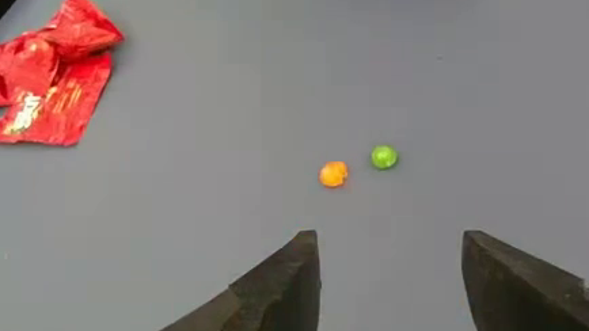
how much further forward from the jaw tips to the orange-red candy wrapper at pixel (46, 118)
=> Approximately 21.3 cm.
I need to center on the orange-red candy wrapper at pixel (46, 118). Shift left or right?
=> Left.
